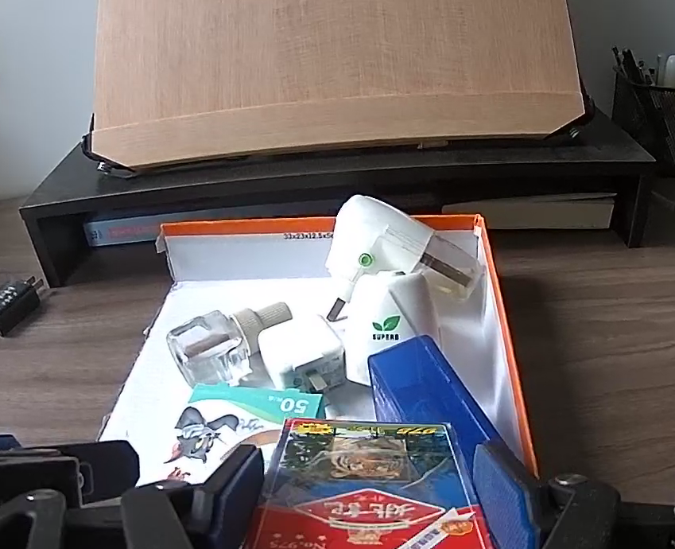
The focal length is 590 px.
The spot at pixel <560, 234> has a depth from the camera of 45.9 cm.
From where the picture was taken, the card box at pixel <369, 520> is about 11.2 cm away.
The depth of the spot at pixel <379, 17> is 43.3 cm.
Between the spot at pixel <346, 148> and the spot at pixel <652, 138>, the nearer to the camera turns out to be the spot at pixel <346, 148>.
Between the spot at pixel <428, 184> and the card box at pixel <369, 520>, the distance is 33.5 cm.
The spot at pixel <346, 148> and the spot at pixel <379, 17> are 11.3 cm apart.
The actual distance between the spot at pixel <560, 234> and the spot at pixel <441, 82> is close to 15.5 cm.
